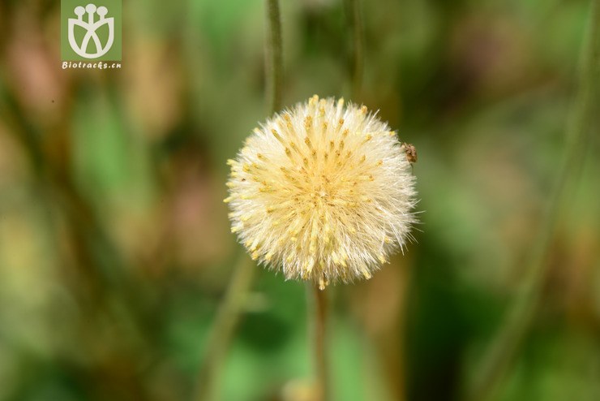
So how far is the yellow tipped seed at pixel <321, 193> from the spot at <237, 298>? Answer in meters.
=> Approximately 0.033 meters.
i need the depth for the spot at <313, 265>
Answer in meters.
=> Approximately 0.091 meters.
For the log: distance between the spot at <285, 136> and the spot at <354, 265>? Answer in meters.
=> Approximately 0.015 meters.
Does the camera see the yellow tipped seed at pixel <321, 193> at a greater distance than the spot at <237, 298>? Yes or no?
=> No.
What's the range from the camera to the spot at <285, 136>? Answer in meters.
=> Approximately 0.096 meters.
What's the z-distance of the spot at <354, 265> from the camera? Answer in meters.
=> Approximately 0.092 meters.
